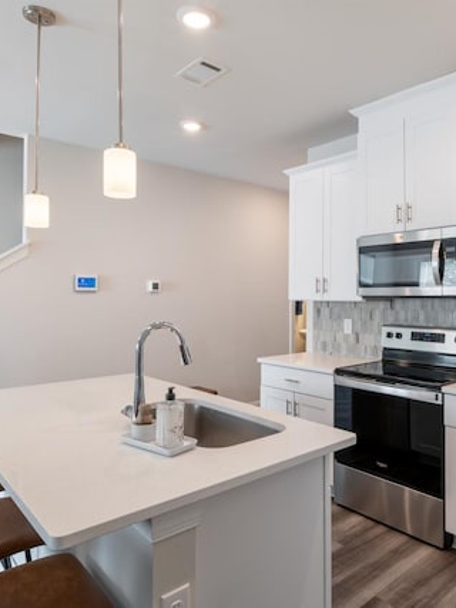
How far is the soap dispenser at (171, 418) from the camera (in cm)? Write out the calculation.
Edge pixels: (170, 386), (169, 449)
Real size ≈ 20.0 cm
Size in pixels = √((170 - 169)² + (449 - 386)²) = 63 px
Focal length ≈ 450 px
Distance = focal length · real size / size in pixels = 450 · 20.0 / 63 = 142.9 cm
